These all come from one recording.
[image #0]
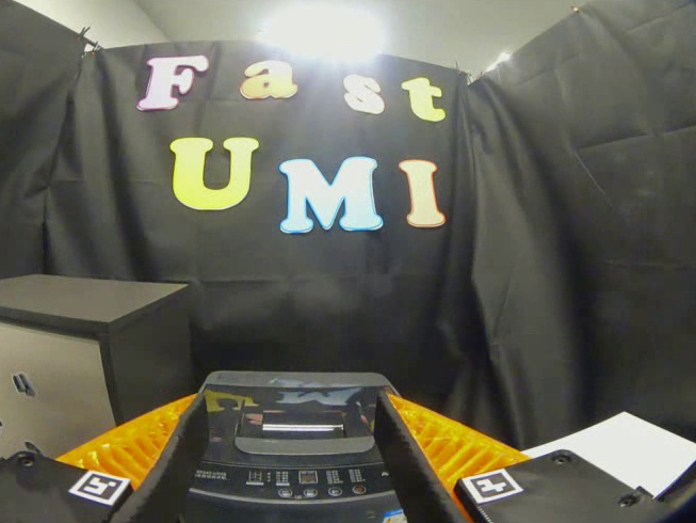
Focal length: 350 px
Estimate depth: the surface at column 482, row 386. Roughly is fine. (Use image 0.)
113 cm or so.

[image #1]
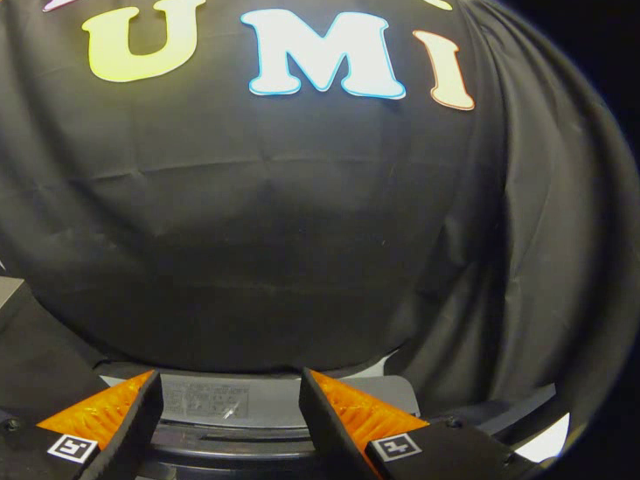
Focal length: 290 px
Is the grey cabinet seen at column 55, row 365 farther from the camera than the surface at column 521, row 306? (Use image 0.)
nope

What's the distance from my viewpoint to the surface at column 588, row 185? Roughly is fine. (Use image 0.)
84 cm.

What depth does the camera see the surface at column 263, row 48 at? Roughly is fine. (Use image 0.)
The camera is 121 cm from the surface at column 263, row 48.

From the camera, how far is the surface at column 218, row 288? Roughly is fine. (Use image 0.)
Close to 111 cm.

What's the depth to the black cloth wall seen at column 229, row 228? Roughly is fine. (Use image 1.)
I'd estimate 68 cm.

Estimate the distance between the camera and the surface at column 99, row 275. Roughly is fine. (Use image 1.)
I'd say 65 cm.

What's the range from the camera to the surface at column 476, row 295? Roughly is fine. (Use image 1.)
About 85 cm from the camera.

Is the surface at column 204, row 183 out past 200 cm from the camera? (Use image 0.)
nope

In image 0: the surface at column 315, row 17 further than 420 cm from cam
nope

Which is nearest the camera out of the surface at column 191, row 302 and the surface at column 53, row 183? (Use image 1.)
Pretty sure it's the surface at column 53, row 183.

